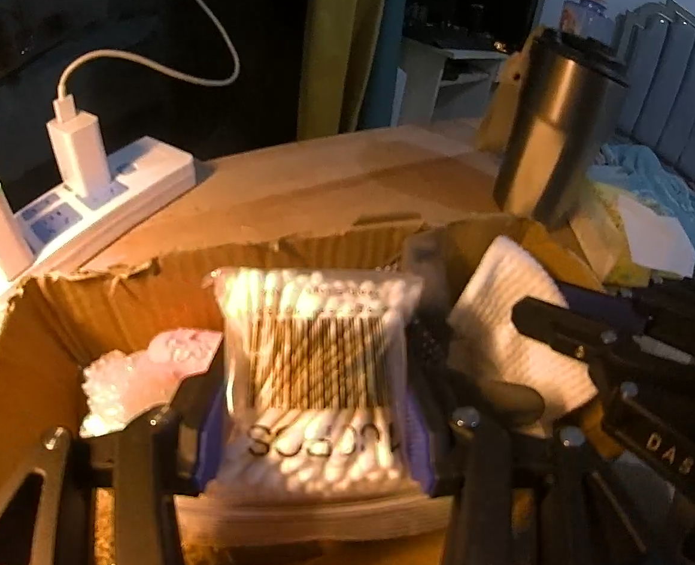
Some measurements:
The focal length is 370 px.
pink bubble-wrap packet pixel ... column 145, row 371
